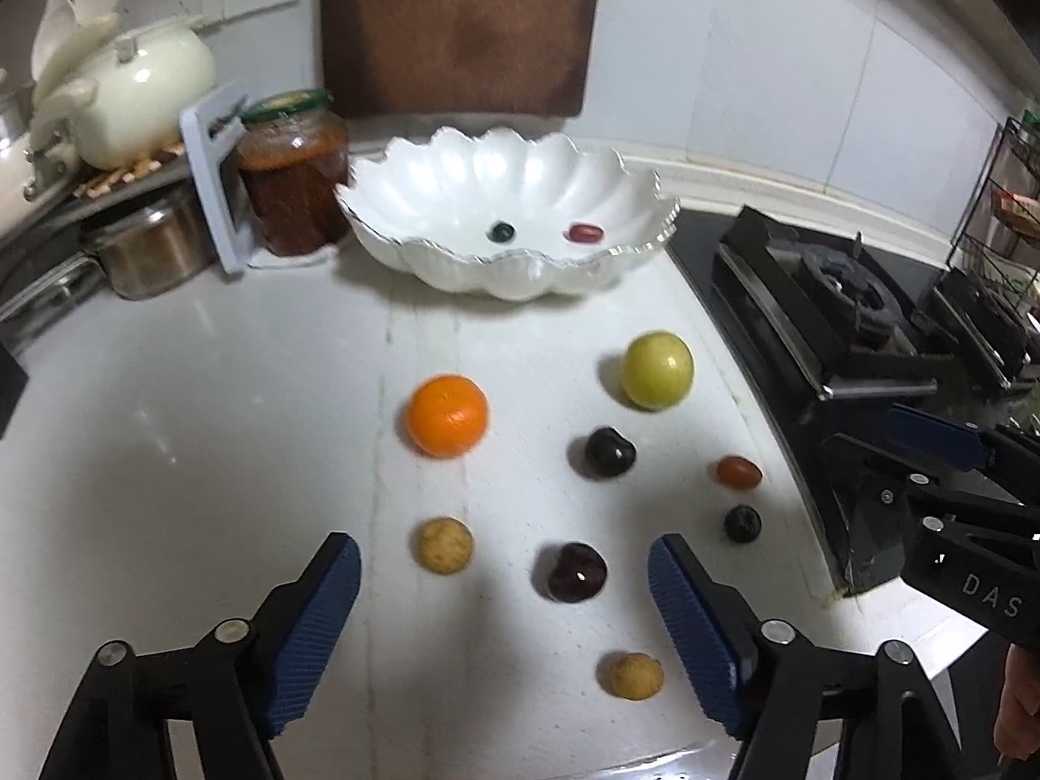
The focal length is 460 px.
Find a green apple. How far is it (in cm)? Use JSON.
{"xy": [658, 369], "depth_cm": 25.8}
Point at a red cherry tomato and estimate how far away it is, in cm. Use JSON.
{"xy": [585, 232], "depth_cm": 38.2}
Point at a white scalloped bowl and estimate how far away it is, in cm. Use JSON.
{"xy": [510, 177], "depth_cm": 44.6}
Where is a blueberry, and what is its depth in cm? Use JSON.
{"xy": [502, 232], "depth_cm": 37.7}
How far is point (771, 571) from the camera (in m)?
0.216
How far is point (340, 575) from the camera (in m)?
0.097
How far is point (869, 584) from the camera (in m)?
0.199
